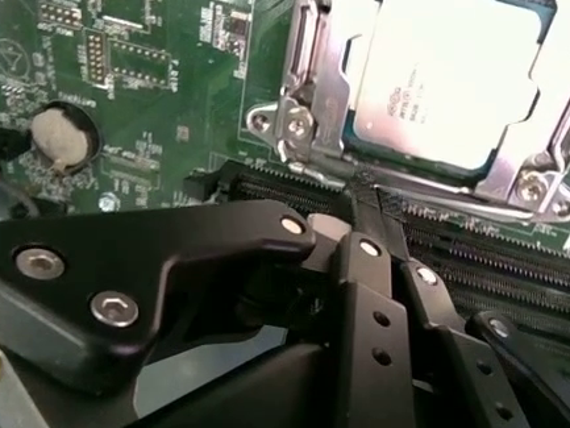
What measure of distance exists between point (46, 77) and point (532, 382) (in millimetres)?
168

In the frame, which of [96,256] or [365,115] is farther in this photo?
[365,115]

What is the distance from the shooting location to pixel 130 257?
0.272ft

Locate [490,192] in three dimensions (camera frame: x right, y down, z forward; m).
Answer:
(0.059, -0.006, 0.146)

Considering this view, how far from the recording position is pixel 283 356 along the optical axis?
0.083 metres

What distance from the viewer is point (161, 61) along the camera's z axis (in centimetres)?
16.3

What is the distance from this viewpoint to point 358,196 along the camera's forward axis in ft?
0.481

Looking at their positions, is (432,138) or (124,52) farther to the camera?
(124,52)

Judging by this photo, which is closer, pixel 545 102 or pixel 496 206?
pixel 545 102

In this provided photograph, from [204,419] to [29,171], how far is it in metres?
0.163

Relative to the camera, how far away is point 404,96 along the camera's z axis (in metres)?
0.139

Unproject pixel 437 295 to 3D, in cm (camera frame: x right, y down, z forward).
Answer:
(3.5, 1.8, 11.5)

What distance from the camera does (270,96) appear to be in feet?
0.520

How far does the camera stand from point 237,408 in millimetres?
70

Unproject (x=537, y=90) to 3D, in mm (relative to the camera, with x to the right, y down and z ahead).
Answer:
(64, -31, 130)

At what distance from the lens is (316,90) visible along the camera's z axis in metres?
0.146

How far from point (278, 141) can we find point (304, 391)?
0.316ft

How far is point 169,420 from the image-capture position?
0.212 feet

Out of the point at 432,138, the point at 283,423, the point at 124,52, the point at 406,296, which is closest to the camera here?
the point at 283,423

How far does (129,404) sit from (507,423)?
0.184 ft

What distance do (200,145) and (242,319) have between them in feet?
0.269

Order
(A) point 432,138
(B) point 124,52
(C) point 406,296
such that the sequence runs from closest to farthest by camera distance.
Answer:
(C) point 406,296 < (A) point 432,138 < (B) point 124,52

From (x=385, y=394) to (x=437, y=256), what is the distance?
0.102 meters
